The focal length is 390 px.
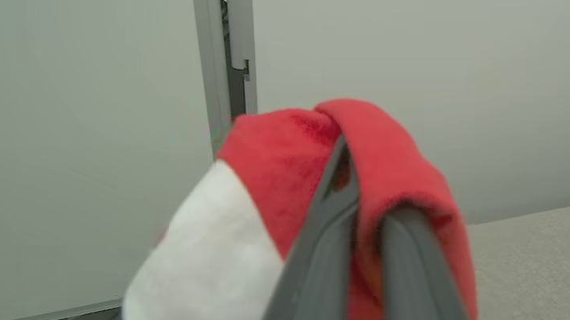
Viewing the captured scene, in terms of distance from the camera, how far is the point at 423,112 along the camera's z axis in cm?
65.6

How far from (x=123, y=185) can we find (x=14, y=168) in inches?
5.26

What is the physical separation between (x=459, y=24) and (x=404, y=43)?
9.9cm

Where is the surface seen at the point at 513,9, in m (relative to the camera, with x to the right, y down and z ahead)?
(0.373, -0.249, 0.566)

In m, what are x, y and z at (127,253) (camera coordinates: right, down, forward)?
(-0.253, 0.151, 0.718)

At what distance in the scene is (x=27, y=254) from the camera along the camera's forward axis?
0.683 m

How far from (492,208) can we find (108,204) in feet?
2.451

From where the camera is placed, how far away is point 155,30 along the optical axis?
532 mm

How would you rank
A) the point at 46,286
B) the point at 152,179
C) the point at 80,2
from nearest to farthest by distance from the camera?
the point at 80,2, the point at 152,179, the point at 46,286

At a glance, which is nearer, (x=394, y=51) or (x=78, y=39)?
(x=78, y=39)

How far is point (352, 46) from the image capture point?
572 millimetres

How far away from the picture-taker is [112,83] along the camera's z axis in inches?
22.10

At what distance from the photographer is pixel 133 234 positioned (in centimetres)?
69.9

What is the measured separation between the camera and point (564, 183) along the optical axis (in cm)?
82.4

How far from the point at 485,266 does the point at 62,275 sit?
65.2cm

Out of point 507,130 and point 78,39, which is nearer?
point 78,39

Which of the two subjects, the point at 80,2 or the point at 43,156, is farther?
the point at 43,156

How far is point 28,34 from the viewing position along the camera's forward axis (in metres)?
0.514

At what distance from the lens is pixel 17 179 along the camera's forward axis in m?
0.613

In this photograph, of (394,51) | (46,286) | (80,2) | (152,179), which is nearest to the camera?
(80,2)

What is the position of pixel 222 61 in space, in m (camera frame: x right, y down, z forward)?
(-0.088, -0.140, 0.569)

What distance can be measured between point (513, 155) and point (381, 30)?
427 millimetres

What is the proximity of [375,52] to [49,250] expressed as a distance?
0.587 m
